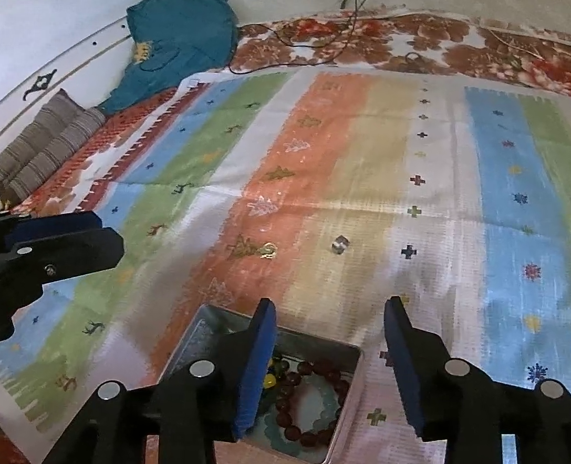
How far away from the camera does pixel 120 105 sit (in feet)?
2.681

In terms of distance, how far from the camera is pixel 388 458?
197 millimetres

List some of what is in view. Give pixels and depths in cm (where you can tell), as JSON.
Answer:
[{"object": "small gold ring", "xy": [269, 250]}, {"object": "dark red bead bracelet", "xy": [312, 400]}, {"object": "square metal tin", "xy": [210, 323], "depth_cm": 27.5}]

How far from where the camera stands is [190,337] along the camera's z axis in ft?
0.830

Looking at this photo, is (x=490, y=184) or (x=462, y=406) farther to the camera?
(x=490, y=184)

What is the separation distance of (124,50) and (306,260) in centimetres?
114.8

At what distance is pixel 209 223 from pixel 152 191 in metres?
0.155

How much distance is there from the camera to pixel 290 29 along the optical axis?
2.874 ft

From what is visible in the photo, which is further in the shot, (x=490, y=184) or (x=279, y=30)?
(x=279, y=30)

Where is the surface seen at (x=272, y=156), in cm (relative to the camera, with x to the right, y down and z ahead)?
(-2.2, -11.7, 49.3)

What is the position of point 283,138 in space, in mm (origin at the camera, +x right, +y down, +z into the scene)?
(-5, -152, 517)

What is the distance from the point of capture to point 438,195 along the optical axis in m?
0.364

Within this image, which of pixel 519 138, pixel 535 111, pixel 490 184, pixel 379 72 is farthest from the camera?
pixel 379 72

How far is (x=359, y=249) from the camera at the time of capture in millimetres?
344

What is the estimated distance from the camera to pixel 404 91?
56.0cm

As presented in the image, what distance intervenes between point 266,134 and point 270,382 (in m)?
0.407

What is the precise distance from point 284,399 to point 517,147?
48.0cm

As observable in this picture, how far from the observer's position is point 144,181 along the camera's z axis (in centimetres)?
53.0
